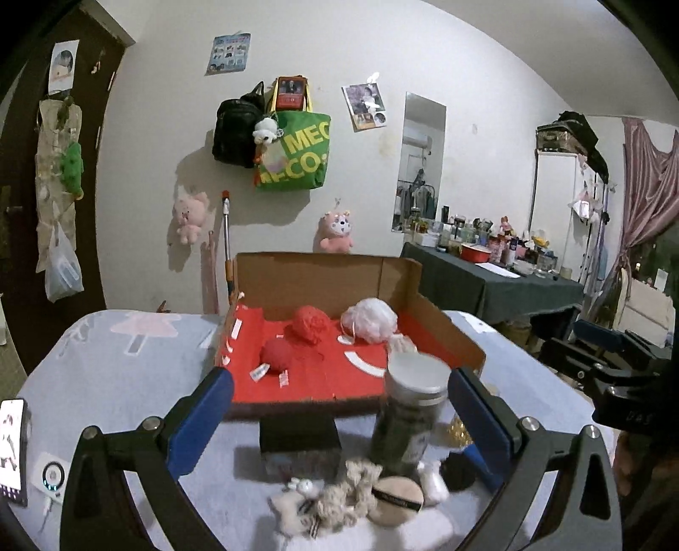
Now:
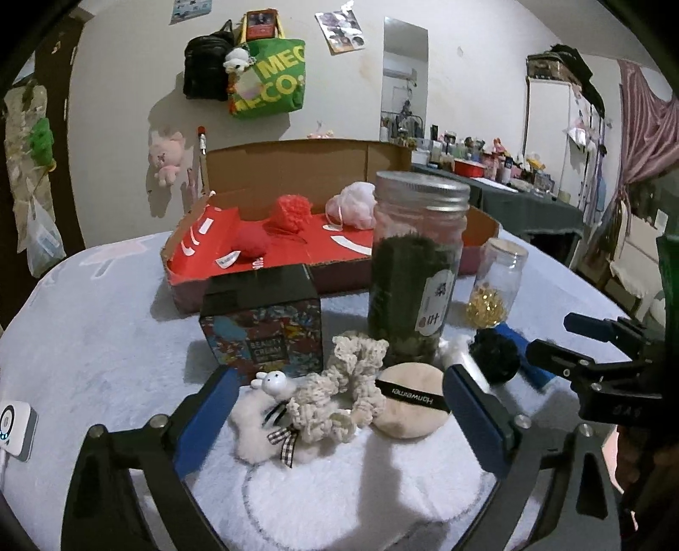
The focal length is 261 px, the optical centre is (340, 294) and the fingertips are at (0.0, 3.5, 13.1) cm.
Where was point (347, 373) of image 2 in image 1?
[353, 485]
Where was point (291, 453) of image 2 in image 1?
[316, 531]
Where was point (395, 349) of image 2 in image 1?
[387, 468]
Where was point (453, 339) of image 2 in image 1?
[428, 462]
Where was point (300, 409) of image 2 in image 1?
[324, 508]
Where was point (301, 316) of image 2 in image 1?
[328, 454]
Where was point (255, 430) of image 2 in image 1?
[292, 517]
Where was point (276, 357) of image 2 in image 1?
[306, 470]
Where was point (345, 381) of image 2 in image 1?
[352, 490]
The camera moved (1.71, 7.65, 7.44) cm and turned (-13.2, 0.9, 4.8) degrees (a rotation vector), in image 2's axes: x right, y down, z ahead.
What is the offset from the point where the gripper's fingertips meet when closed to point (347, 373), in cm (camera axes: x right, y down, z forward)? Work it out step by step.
Same point in image 1: (353, 485)
Lens distortion: too large to triangulate
Estimated depth ≈ 14.6 cm
Right of the camera ≈ 0.4 cm
Down from the camera ≈ 4.6 cm
From the fingertips = (right, down, depth) − fingertips = (0.4, 4.6, 14.6) − (0.0, 3.5, 13.1) = (0.4, 1.1, 1.5) cm
Between the fingers? maybe
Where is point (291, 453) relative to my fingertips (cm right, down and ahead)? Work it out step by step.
Same point in image 1: (316, 531)
Lens distortion: too large to triangulate
Estimated depth ≈ 11.4 cm
Right of the camera ≈ -2.5 cm
Down from the camera ≈ 8.2 cm
From the fingertips = (right, down, depth) − fingertips = (-2.5, 8.2, 11.4) − (0.0, 3.5, 13.1) = (-2.5, 4.7, -1.7) cm
Between the fingers? no
